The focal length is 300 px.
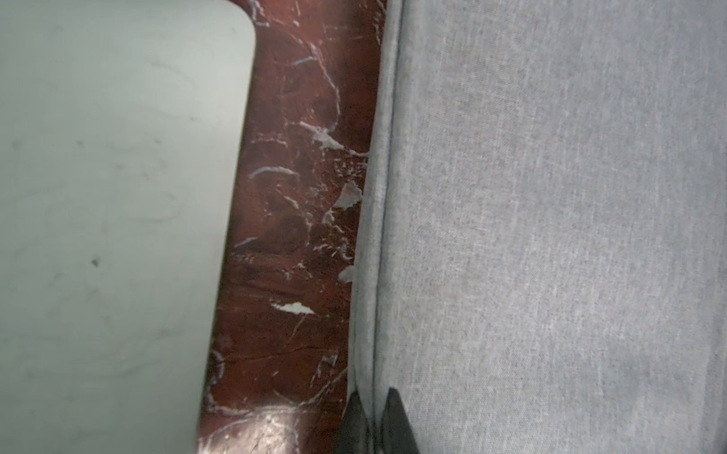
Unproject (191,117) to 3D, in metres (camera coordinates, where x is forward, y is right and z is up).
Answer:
(0.101, -0.056, 0.033)

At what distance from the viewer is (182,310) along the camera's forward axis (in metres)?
0.099

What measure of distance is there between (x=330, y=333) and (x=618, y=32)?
167 mm

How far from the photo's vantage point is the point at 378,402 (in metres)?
0.092

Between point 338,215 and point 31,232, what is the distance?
92mm

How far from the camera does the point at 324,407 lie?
126mm

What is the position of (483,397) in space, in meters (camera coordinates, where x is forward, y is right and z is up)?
(0.111, 0.045, -0.059)

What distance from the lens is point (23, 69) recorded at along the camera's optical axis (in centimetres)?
8.6

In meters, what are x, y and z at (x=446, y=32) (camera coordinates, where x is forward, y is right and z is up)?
(0.118, 0.033, 0.071)

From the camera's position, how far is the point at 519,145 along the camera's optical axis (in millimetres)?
113

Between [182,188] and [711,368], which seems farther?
[711,368]

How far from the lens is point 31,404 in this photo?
8.6 centimetres

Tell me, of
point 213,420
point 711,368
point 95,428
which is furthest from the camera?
point 711,368

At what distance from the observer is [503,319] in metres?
0.110

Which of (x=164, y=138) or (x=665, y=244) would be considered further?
(x=665, y=244)

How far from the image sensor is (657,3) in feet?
0.419

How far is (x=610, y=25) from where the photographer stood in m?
0.121

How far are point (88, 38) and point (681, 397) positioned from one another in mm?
255

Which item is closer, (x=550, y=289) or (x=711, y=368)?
(x=550, y=289)

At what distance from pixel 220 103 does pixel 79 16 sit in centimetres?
4.1

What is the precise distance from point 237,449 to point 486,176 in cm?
13.5

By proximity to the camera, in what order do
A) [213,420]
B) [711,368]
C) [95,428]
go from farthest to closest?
[711,368] → [213,420] → [95,428]

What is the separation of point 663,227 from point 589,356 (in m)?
0.065
